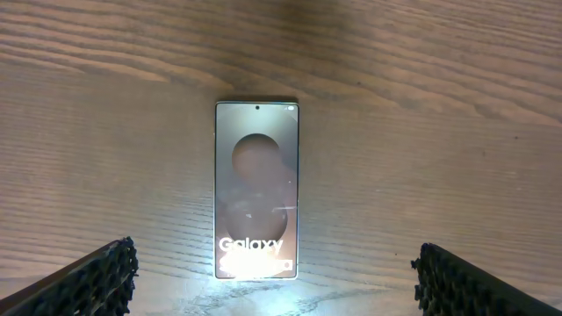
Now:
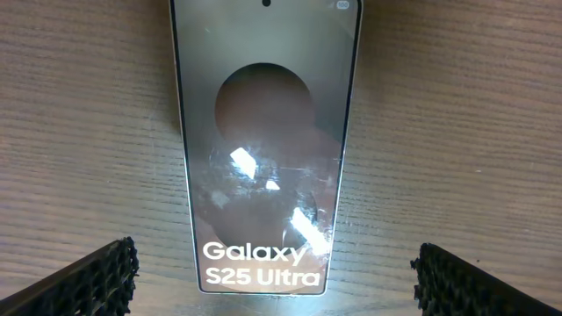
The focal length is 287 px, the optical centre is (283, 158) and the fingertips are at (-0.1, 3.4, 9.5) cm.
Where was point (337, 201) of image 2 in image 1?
[298, 210]
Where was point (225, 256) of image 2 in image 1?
[232, 248]
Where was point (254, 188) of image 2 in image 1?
[251, 201]
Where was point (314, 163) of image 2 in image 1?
[284, 186]
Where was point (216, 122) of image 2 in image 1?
[232, 163]
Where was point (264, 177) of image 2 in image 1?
[258, 194]
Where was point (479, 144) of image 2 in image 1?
[373, 174]
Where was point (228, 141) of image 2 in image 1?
[238, 174]
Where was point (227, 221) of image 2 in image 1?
[235, 223]
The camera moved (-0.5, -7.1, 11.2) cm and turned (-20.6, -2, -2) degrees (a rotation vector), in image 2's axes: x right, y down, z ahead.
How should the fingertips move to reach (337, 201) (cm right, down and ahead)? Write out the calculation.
Match in image 1: (298, 210)
Lens distortion: small
Corrected for the turn = (298, 210) rotated by (20.6, 2, 2) degrees = (308, 106)
Disparity in y = 106 - 201 = -95 px
Pixels from centre = 106 - 158 = -52 px
Depth = (focal length * move down - pixels from centre * move ahead) / disparity = (287 * (-7.1) - (-52) * 11.2) / (-95) = (-2037.7 - (-582.4)) / (-95) = -1455.3 / (-95) = 15.3 cm
Right of the camera = (x - centre x) * depth / focal length = (337 - 283) * 15.3 / 287 = 2.9 cm
Down from the camera = (y - centre y) * depth / focal length = (201 - 158) * 15.3 / 287 = 2.3 cm
Offset = (right, down, depth) - fingertips = (2.9, 2.3, 15.3) - (-0.1, 3.4, 9.5) = (3.0, -1.1, 5.8) cm
If I closed now, would that point be between the fingertips? no
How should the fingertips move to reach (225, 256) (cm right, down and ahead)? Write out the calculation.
Match in image 1: (232, 248)
Lens distortion: small
Corrected for the turn = (232, 248) rotated by (20.6, 2, 2) degrees = (243, 140)
Disparity in y = 140 - 256 = -116 px
Pixels from centre = 140 - 158 = -18 px
Depth = (focal length * move down - pixels from centre * move ahead) / disparity = (287 * (-7.1) - (-18) * 11.2) / (-116) = (-2037.7 - (-201.6)) / (-116) = -1836.1 / (-116) = 15.8 cm
Right of the camera = (x - centre x) * depth / focal length = (225 - 283) * 15.8 / 287 = -3.2 cm
Down from the camera = (y - centre y) * depth / focal length = (256 - 158) * 15.8 / 287 = 5.4 cm
Offset = (right, down, depth) - fingertips = (-3.2, 5.4, 15.8) - (-0.1, 3.4, 9.5) = (-3.1, 2.0, 6.3) cm
If I closed now, would that point be between the fingertips? no
